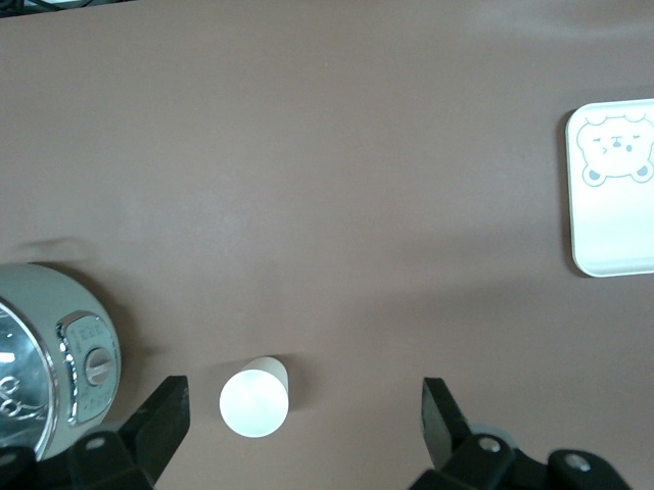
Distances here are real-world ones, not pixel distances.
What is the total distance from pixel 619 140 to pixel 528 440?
41.1 cm

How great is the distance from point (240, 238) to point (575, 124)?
45.7cm

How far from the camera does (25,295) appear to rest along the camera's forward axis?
406mm

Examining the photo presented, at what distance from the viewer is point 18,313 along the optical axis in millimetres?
383

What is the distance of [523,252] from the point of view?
1.687 ft

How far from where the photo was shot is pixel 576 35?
50.6 centimetres

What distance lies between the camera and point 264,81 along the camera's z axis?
507 millimetres

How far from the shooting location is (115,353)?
47.5 centimetres

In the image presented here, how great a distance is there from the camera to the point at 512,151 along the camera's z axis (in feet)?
1.675

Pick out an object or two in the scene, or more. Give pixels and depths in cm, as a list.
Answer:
- bear tray (613, 184): 50.9 cm
- grey-green pot (51, 357): 38.7 cm

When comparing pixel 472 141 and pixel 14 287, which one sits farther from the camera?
pixel 472 141

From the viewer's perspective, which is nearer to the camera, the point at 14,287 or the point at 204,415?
the point at 14,287

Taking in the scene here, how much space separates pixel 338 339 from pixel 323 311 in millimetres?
41

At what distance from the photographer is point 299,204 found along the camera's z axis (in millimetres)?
513

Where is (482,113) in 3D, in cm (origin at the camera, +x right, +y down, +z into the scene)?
(19.7, -17.5, 50.9)

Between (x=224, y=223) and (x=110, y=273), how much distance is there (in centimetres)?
16.3

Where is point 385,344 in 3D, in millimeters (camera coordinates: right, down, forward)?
(73, 125, 518)
